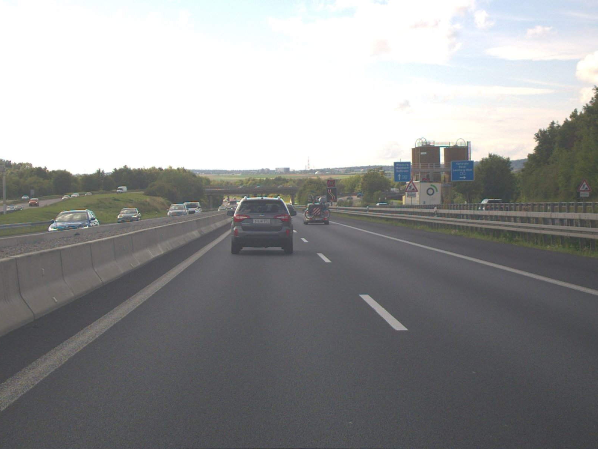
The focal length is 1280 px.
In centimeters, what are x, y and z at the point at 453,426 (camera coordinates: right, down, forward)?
(106, 137, 880)

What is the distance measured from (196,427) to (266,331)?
6500 millimetres

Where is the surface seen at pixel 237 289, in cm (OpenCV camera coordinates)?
(-108, 114, 2271)

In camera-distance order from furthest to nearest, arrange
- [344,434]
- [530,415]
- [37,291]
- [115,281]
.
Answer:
[115,281] → [37,291] → [530,415] → [344,434]

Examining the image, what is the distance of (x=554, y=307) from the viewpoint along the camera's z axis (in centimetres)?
1856

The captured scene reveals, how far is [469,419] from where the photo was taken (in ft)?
29.9

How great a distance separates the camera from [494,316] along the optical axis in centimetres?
1722

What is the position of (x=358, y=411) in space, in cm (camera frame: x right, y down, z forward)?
(44, 137, 947)

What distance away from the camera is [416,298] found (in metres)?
20.6

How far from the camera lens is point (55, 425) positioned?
29.1ft

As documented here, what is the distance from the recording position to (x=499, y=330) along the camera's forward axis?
50.4 feet

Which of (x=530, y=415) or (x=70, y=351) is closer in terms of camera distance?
(x=530, y=415)

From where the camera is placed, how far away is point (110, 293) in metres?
21.3

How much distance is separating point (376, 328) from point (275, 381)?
4.70 metres

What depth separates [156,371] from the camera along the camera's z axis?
1162 cm

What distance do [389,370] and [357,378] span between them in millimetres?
616

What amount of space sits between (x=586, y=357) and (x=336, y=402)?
12.1ft

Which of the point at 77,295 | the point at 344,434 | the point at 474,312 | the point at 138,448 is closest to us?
the point at 138,448

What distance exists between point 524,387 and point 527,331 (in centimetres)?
471

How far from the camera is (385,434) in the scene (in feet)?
28.1

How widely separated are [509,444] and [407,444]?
0.65 m

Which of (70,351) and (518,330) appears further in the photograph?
(518,330)

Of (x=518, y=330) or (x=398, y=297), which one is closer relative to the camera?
(x=518, y=330)
